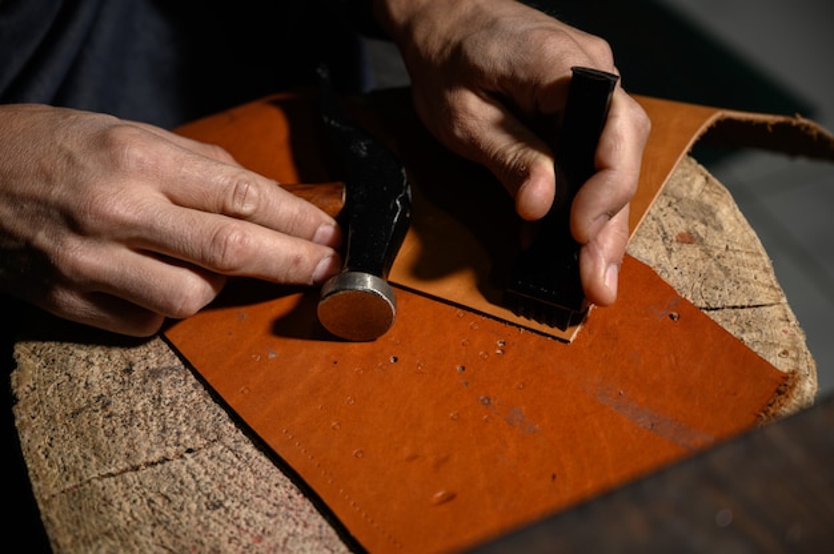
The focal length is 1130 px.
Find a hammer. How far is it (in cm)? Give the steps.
Location: (364, 229)
Edges: (324, 69), (367, 338)
Apparent size = √((367 - 324)² + (338 - 69)²) = 272 px
Actual size ≈ 11.4 cm
Distance from the camera = focal length × actual size / apparent size = 1130 × 11.4 / 272 = 47.4 cm
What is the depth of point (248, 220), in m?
0.464
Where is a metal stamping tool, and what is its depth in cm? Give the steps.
Location: (554, 240)
Edges: (541, 322), (594, 69)
Apparent size = √((594 - 541)² + (322 - 69)²) = 258 px
Actual size ≈ 10.4 cm
Distance from the camera = focal length × actual size / apparent size = 1130 × 10.4 / 258 = 45.6 cm
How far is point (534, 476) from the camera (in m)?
0.411
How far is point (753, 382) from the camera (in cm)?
43.2
